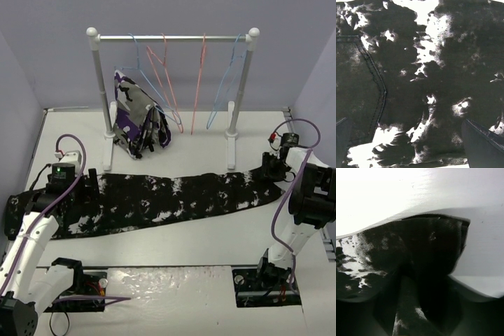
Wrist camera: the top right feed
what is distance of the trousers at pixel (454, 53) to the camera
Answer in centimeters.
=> around 27.4 cm
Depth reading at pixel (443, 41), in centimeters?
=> around 27.2 cm
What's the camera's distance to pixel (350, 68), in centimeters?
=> around 26.2 cm
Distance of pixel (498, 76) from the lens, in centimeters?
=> around 27.8 cm
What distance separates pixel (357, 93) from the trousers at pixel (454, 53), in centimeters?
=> around 14.5 cm
